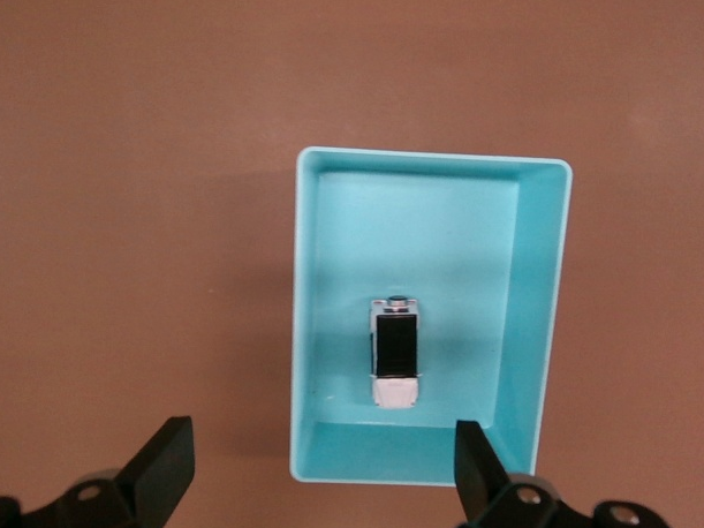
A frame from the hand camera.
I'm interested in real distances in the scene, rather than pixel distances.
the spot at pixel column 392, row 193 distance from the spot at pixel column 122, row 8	339 millimeters
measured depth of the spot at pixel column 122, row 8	463 millimeters
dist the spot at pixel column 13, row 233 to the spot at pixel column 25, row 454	268 millimeters
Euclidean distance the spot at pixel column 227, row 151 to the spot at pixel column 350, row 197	142 millimeters
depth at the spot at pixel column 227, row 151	484 millimeters
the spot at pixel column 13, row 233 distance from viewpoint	498 millimeters
